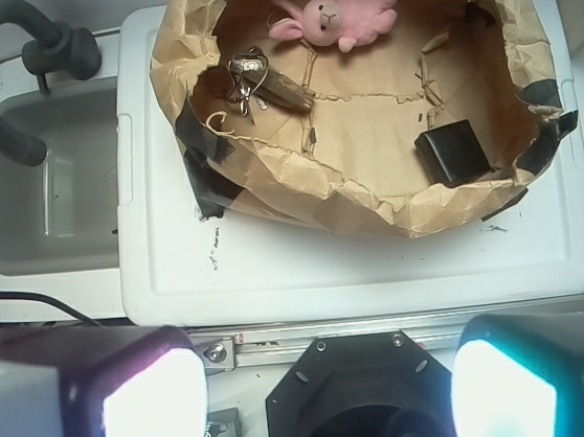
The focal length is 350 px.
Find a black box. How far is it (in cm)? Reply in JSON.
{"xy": [453, 152], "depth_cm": 26.9}
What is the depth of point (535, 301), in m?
0.289
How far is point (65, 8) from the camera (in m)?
0.305
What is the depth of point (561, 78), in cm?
29.8
